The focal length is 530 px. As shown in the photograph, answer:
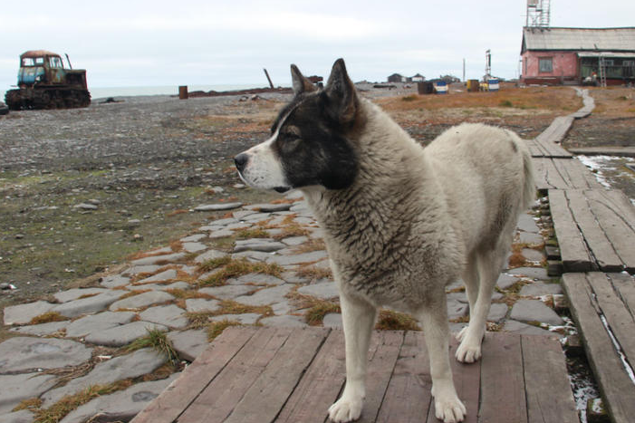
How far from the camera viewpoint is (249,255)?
20.5 ft

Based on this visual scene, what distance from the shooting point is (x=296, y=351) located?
360 centimetres

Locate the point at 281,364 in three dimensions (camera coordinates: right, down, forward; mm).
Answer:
(-229, 976, 3448)

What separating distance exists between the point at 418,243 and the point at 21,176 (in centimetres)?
1090

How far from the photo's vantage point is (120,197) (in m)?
9.29

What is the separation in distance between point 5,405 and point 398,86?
60.9m

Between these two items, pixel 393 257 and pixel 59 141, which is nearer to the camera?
pixel 393 257

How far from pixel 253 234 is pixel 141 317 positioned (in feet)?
8.03

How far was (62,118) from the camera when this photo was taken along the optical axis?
2500cm

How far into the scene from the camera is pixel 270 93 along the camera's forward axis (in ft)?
154

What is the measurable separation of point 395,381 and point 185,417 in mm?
1216

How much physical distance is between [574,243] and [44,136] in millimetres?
17521

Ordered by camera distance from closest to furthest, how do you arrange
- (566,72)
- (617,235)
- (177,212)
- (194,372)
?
1. (194,372)
2. (617,235)
3. (177,212)
4. (566,72)

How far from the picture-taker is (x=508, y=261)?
5.59 m

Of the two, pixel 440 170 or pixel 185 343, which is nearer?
pixel 440 170

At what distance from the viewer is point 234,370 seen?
339cm

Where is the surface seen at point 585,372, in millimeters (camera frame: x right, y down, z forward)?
(1758, 1057, 3431)

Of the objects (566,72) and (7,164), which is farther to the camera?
(566,72)

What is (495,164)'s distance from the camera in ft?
11.7

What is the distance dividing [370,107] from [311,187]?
1.83ft

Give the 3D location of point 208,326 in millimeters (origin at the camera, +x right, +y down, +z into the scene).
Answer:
(-884, 939, 4445)

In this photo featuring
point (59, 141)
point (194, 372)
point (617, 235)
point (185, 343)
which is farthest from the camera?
point (59, 141)

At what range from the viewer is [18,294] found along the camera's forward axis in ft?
17.6
